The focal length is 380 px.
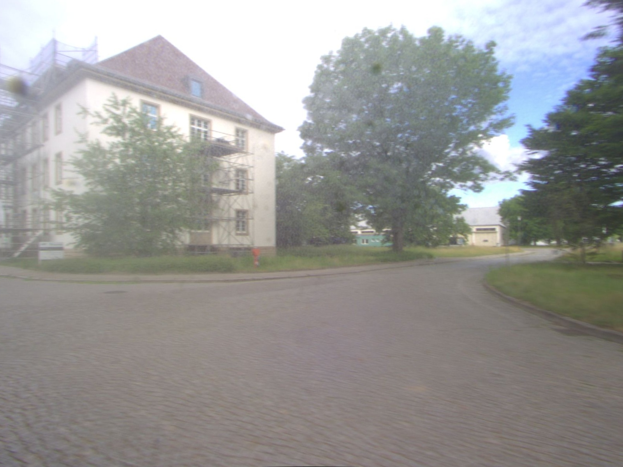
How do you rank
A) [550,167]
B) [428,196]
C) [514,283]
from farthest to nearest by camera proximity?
[428,196] → [550,167] → [514,283]

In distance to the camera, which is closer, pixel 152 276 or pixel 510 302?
pixel 510 302

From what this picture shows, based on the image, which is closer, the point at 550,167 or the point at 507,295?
the point at 507,295

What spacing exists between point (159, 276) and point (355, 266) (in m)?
11.7

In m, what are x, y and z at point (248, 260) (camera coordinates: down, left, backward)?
(1.40, 3.36, -20.33)

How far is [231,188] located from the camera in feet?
108

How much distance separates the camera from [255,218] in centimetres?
3503

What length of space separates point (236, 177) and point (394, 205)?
13988 millimetres

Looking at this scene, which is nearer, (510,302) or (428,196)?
(510,302)

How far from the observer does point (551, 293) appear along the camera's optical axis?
10.2 m

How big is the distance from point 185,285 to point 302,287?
4879 mm

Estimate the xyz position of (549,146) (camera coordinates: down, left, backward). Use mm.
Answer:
(-4193, -12005, -19462)

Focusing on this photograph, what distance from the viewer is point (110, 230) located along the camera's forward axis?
19.5 m

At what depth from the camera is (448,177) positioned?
31.6 metres

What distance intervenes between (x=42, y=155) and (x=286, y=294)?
2968 cm

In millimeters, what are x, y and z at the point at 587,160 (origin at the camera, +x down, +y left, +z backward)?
(-3631, -14395, -20124)

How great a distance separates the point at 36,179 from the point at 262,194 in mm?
18974

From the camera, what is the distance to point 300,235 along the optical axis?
49871mm

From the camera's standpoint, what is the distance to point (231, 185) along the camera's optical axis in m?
33.0

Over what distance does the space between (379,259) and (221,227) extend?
1360 centimetres

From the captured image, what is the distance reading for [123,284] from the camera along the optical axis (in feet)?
48.9

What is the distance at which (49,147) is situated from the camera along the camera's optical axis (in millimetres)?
29646

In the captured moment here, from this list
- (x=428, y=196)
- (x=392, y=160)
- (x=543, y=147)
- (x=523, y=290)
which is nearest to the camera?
(x=523, y=290)
